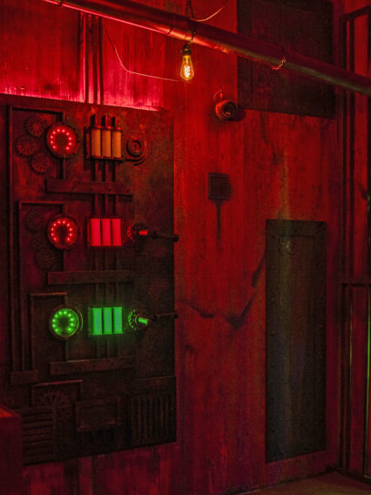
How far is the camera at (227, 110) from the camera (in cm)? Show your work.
Edge pixels: (214, 110), (243, 110)
Real size ≈ 18.2 cm
Size in the image = 243 − 214 = 29 px
Focal length ≈ 670 px
Depth = focal length × real size / size in the image = 670 × 18.2 / 29 = 420.5 cm
